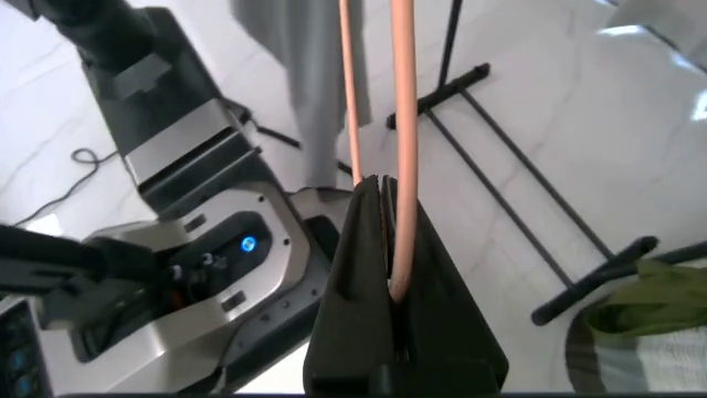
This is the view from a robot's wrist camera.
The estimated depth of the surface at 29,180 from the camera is 1.253 metres.
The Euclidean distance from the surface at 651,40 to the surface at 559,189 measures 0.662 metres.
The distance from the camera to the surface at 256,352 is 0.385 metres.
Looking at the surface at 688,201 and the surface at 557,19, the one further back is the surface at 557,19.
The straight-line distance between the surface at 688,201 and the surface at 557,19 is 0.744 metres.
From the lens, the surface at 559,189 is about 1.060 metres away.
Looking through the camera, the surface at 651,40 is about 1.193 metres away.
